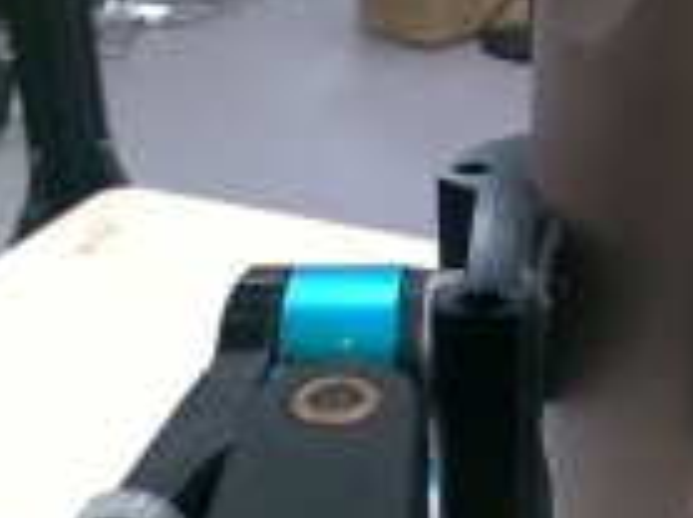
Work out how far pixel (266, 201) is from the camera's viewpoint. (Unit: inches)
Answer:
approximately 83.3 in
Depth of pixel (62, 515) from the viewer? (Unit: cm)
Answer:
approximately 47.5 cm
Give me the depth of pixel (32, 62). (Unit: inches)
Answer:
approximately 56.2 in
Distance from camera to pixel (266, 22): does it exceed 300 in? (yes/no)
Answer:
no
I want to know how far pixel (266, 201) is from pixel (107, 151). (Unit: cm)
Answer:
approximately 61.1 cm
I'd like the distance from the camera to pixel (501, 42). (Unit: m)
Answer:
approximately 2.918 m
